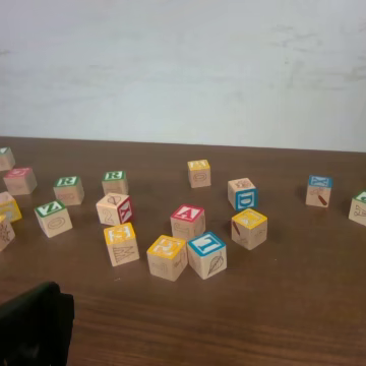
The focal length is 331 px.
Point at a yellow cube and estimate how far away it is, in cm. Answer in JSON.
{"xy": [166, 252], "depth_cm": 33.1}
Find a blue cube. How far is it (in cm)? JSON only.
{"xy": [206, 252], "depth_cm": 33.0}
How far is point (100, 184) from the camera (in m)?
0.521
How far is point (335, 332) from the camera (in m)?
0.281
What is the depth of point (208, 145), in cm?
65.2
